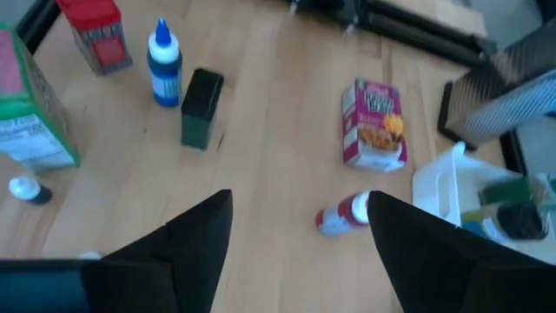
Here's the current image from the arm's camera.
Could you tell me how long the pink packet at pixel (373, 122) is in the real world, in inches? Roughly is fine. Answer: I'd say 5 in.
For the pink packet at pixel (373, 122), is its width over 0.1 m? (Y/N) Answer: N
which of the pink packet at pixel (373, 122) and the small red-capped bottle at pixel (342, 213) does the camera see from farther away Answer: Looks like the pink packet.
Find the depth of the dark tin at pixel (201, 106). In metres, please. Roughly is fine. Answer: Estimated at 0.27 m.
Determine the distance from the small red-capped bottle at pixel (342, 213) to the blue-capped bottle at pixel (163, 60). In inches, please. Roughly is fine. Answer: Approximately 9 in.
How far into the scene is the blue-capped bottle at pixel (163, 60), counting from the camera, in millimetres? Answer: Close to 277 mm.
